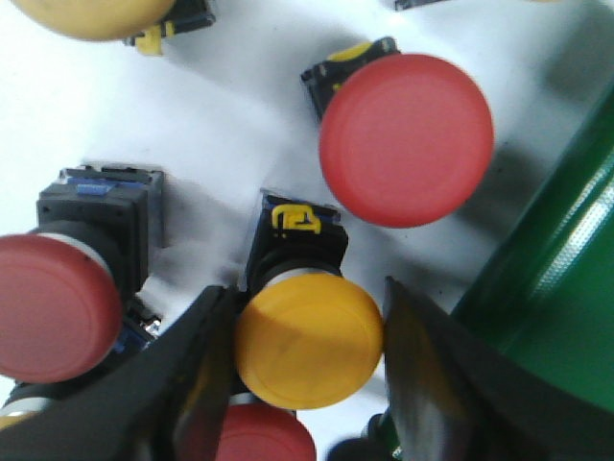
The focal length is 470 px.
<question>Tell me if the yellow cap @ (310,336) is wider than 91 mm.
(A) Yes
(B) No</question>
<answer>(B) No</answer>
